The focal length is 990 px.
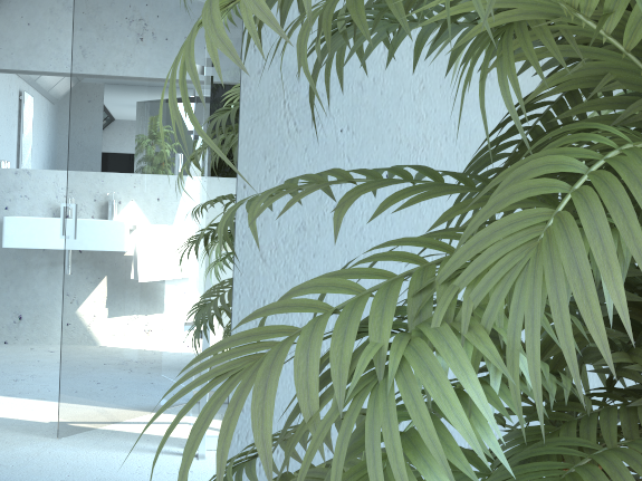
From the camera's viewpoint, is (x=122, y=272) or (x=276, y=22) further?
(x=122, y=272)

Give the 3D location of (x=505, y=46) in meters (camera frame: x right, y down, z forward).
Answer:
(0.14, -0.15, 0.75)

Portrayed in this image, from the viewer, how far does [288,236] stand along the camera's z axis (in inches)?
74.2

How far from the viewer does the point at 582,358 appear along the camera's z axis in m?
0.86

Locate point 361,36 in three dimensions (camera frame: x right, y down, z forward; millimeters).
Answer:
(44, -226, 1090)

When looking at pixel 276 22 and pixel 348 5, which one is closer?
pixel 276 22

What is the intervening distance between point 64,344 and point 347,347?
4.28ft

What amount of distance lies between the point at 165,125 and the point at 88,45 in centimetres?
20

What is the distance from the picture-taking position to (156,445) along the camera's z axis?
6.16ft

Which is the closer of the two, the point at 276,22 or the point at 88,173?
the point at 276,22

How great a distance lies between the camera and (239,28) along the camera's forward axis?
1874 millimetres

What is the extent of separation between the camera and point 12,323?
1835 mm

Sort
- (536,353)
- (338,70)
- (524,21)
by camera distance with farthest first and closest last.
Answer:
(338,70) > (524,21) > (536,353)

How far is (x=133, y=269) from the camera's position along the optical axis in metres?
1.86

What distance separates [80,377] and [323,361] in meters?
1.30

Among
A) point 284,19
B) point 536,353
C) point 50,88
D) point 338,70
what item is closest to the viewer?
point 536,353

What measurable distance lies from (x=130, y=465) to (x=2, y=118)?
69 cm

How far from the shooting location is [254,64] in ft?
6.11

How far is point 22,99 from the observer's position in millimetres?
1823

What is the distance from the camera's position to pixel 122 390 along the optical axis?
1867 millimetres

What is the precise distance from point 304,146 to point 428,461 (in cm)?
130

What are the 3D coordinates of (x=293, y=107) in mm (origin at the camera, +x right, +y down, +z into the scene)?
(-53, -253, 1877)

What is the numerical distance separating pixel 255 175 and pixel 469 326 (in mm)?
1251
